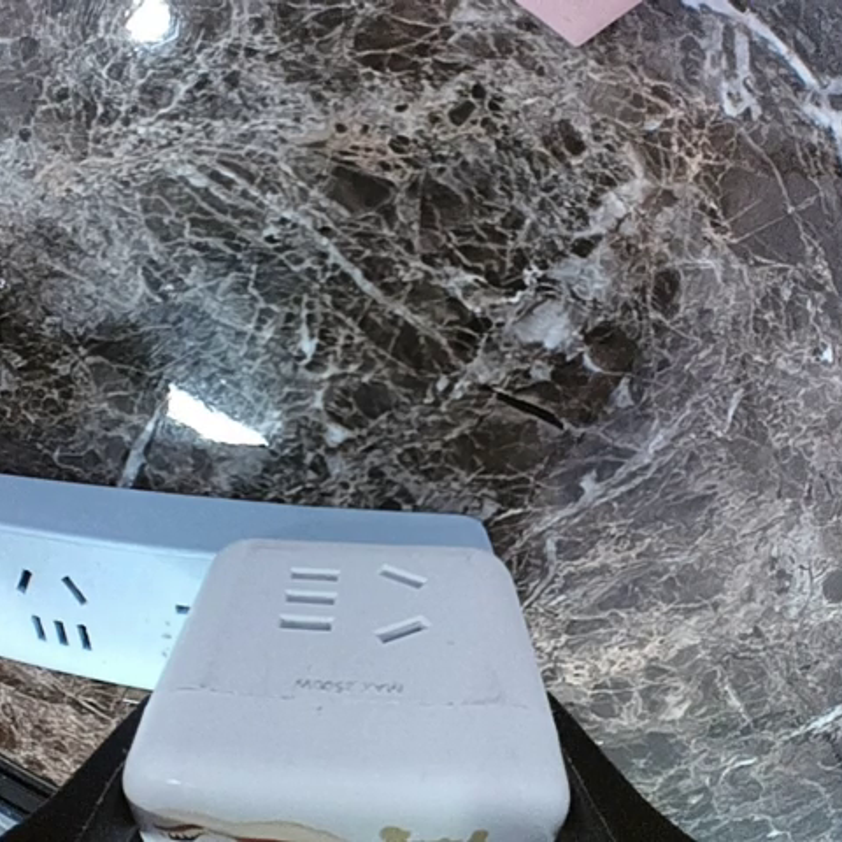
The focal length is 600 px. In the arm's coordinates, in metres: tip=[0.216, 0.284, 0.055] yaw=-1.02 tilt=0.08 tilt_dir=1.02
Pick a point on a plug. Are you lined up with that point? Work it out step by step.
Plug: pixel (351, 692)
Spot straight below the gripper: (354, 555)
Gap right in the image: about 0.001 m
Gap up in the image: about 0.023 m (measured parallel to the ground, though from here the point appears below the landing spot)
Image right, in the arm's axes = (cos(yaw), sin(yaw)) = (cos(-1.02), sin(-1.02)) = (0.523, -0.852)
Image up, in the arm's axes = (-sin(yaw), cos(yaw)) = (0.852, 0.523)
Move = gap right * image right + gap up * image up = 0.001 * (0.523, -0.852) + 0.023 * (0.852, 0.523) = (0.020, 0.011) m
New position = tip + move = (0.216, 0.284) + (0.020, 0.011) = (0.236, 0.295) m
Length of the move = sqrt(0.020^2 + 0.011^2) = 0.023 m
Lined up (within 0.02 m)? 0.023 >= 0.02, so no
